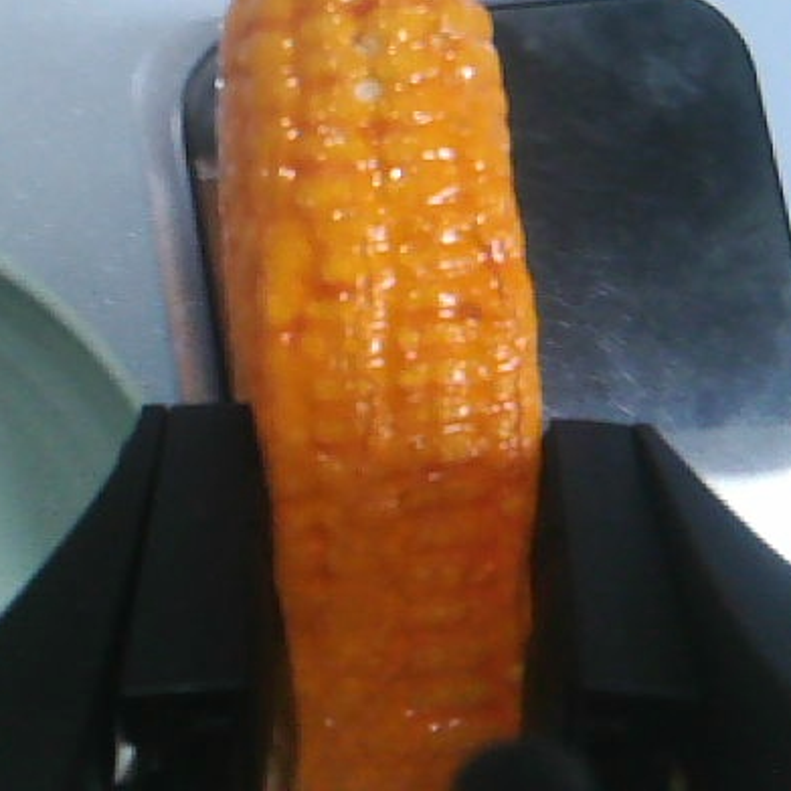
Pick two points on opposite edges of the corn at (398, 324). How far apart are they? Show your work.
Actual size ~ 3.3 cm
Edges: (232, 345), (533, 307)
Size in the image = sqrt((533 - 232)**2 + (345 - 307)**2) = 303 px
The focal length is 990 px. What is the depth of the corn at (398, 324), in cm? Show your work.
Distance from the camera = focal length * actual size / size in the image = 990 * 3.3 / 303 = 10.8 cm
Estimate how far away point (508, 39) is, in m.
0.216
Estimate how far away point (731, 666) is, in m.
0.078
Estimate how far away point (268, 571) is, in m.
0.096
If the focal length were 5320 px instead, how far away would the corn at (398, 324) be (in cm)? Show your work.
Distance from the camera = focal length * actual size / size in the image = 5320 * 3.3 / 303 = 57.9 cm
